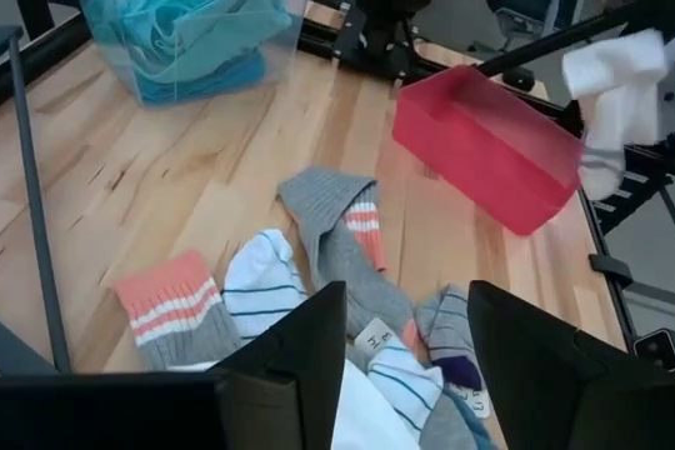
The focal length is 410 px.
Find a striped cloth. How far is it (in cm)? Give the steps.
Location: (264, 288)
Edges: (225, 301), (295, 267)
Size in the image = sqrt((295 - 225)^2 + (301 - 267)^2) = 78 px
Real size ≈ 6.7 cm
Distance from the camera = focal length * real size / size in the image = 410 * 6.7 / 78 = 35.2 cm
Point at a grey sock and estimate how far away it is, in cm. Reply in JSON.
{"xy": [319, 193], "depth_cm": 44.0}
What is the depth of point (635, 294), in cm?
169.8
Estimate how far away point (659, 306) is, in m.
1.691
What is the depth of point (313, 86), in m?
0.594
